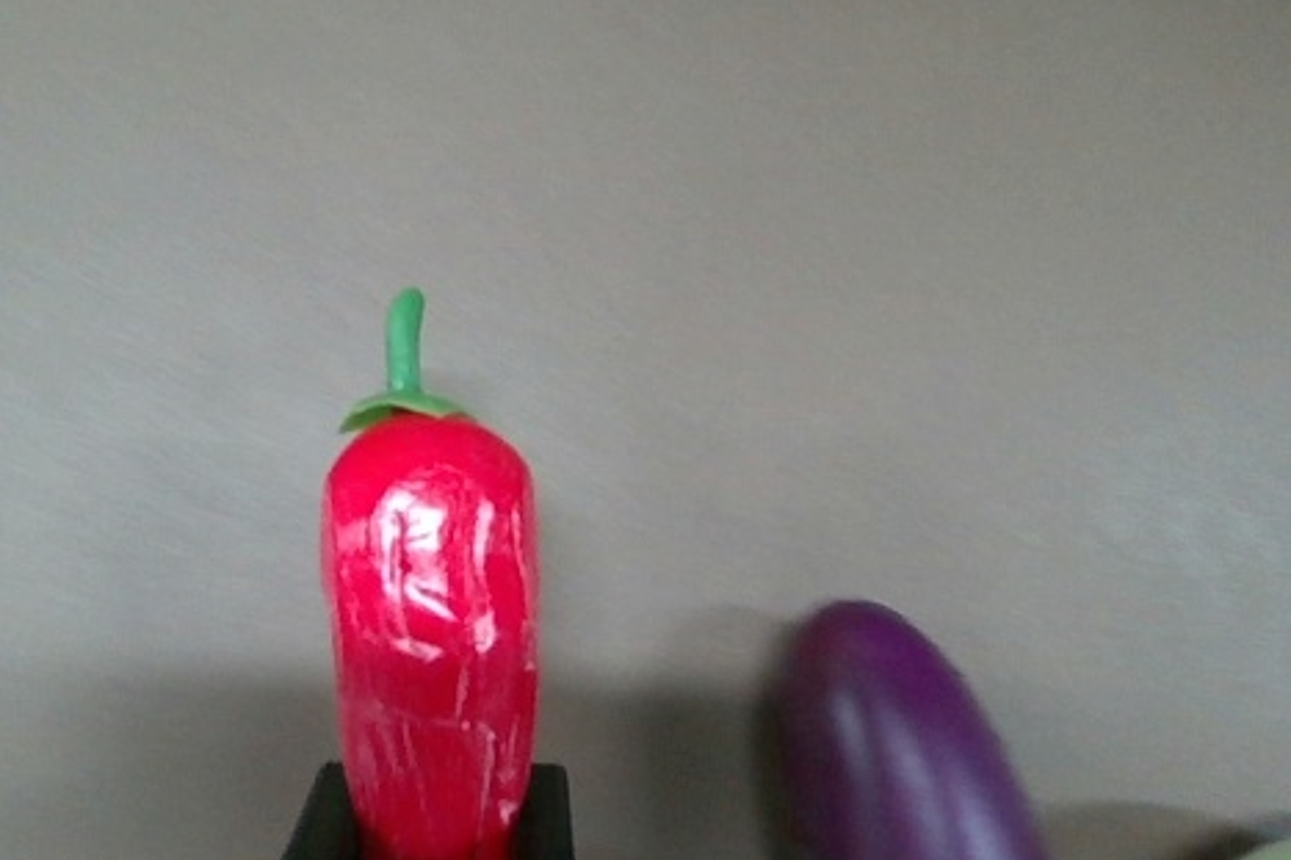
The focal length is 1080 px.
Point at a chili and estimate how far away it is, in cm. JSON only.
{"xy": [429, 645], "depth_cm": 13.1}
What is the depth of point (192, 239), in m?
0.20
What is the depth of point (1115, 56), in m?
0.22
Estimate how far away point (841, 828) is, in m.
0.17
